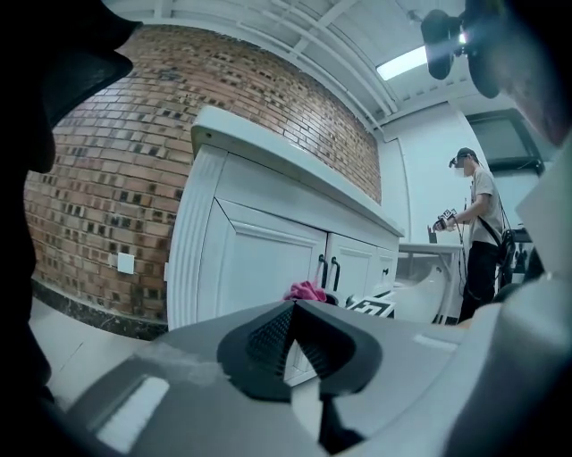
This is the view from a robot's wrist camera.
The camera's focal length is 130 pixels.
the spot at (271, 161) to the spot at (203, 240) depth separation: 4.2 centimeters
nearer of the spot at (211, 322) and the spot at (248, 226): the spot at (211, 322)
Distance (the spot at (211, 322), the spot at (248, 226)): 18.5 centimeters
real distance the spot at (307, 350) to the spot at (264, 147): 26.9 centimeters
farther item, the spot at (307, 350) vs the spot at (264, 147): the spot at (264, 147)
